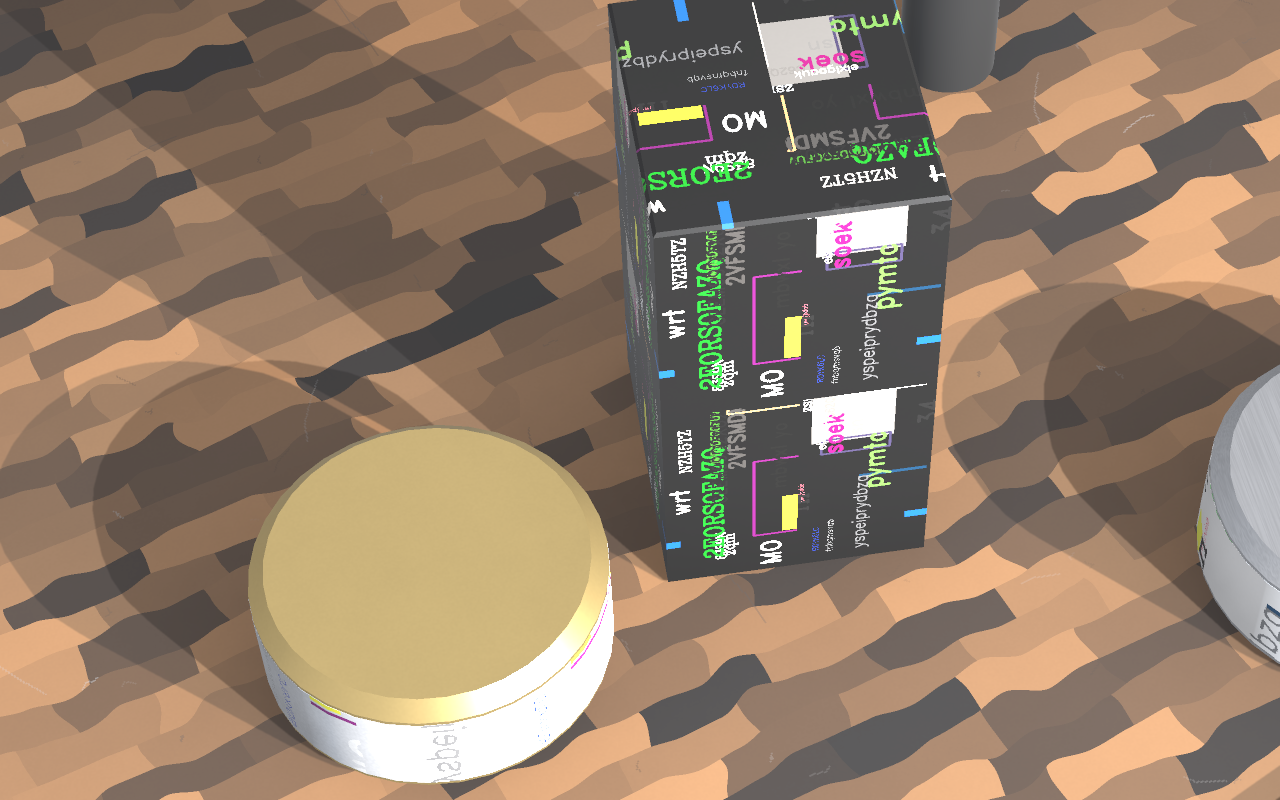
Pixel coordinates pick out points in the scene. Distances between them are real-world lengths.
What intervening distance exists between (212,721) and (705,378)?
149mm

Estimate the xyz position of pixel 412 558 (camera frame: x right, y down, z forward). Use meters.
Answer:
(-0.053, 0.037, 0.658)

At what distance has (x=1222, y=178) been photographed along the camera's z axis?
77.0 centimetres

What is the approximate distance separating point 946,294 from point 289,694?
212 millimetres

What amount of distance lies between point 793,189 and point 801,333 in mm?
40

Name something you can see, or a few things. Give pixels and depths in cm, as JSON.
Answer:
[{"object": "can", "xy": [433, 603], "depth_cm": 65.0}]

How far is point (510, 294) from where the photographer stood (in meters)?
0.75

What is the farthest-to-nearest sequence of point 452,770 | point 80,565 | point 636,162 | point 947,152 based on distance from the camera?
point 947,152, point 80,565, point 452,770, point 636,162

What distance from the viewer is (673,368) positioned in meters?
0.63

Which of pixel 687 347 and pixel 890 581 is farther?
pixel 890 581

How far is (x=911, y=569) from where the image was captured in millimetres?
694

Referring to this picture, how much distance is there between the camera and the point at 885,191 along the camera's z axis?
1.959ft

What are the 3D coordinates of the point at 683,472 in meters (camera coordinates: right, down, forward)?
(0.010, 0.017, 0.658)

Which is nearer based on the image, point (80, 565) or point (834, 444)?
point (834, 444)

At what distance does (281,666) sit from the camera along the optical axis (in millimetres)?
645

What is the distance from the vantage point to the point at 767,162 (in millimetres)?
603

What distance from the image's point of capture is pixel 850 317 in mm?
622
